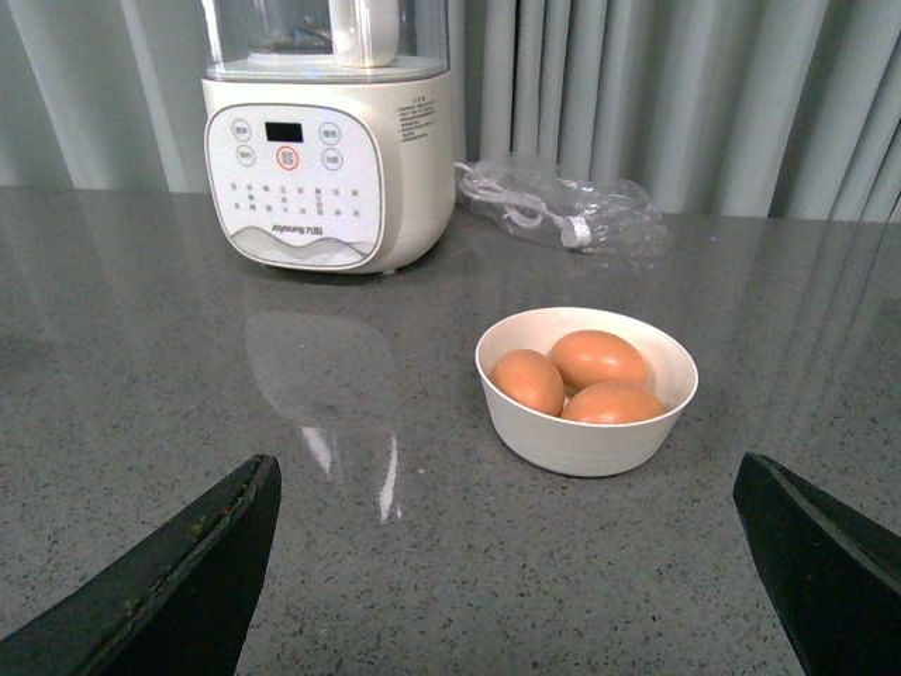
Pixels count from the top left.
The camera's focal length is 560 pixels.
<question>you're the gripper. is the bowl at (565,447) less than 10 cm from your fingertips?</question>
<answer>no</answer>
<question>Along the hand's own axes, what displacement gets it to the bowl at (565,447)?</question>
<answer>right: 4.7 cm, down: 11.0 cm, forward: 13.6 cm</answer>
